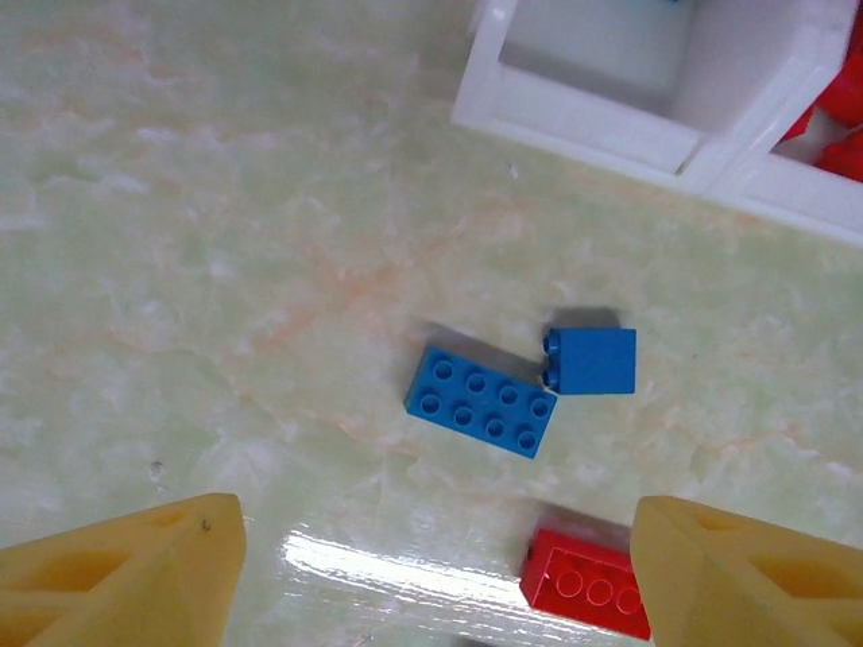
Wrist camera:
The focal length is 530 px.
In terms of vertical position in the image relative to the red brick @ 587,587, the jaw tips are further up.
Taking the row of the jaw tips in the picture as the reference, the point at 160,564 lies below it.
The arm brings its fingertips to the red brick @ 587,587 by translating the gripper 72 mm right, 161 mm down and 92 mm forward.
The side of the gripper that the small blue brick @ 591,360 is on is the right.
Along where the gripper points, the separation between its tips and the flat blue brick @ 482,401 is 125 mm.
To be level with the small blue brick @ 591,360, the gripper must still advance 144 mm.
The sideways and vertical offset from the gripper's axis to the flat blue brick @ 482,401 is 19 mm right and 76 mm down.
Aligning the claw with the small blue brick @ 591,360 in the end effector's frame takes 72 mm right and 66 mm down.
